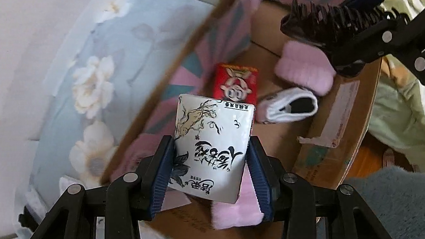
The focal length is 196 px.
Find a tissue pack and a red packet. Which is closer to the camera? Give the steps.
Tissue pack: at (214, 148), depth ~ 11.1 cm
Red packet: at (236, 84), depth ~ 22.7 cm
Comparison: 11.1 < 22.7
Answer: tissue pack
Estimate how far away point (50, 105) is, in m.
0.287
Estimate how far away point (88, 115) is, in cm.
27.4
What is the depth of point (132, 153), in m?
0.167
